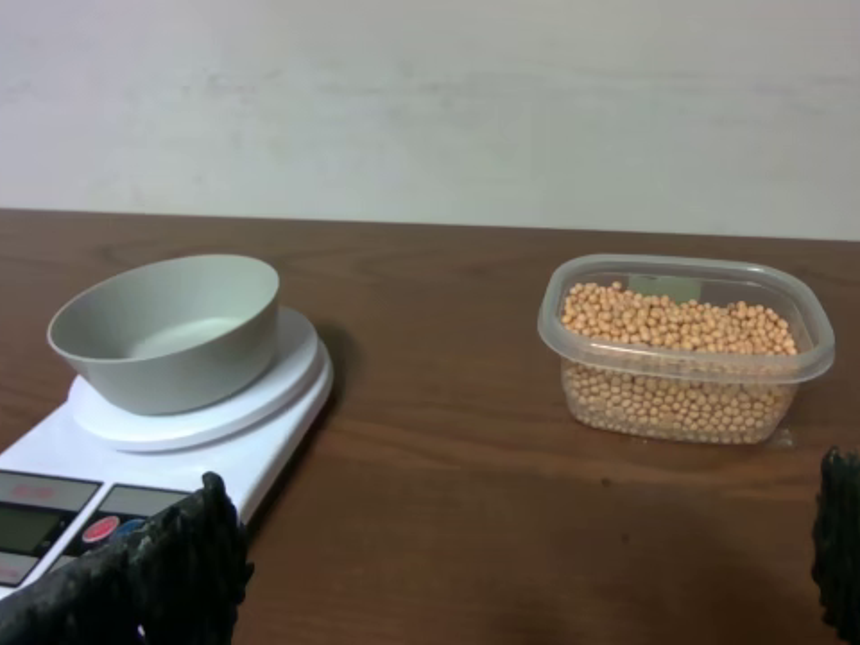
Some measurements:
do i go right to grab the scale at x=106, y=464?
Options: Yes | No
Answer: No
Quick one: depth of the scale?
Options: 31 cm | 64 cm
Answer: 31 cm
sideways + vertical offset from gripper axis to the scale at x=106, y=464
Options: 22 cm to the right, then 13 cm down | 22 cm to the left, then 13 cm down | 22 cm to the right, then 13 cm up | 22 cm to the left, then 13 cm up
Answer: 22 cm to the left, then 13 cm down
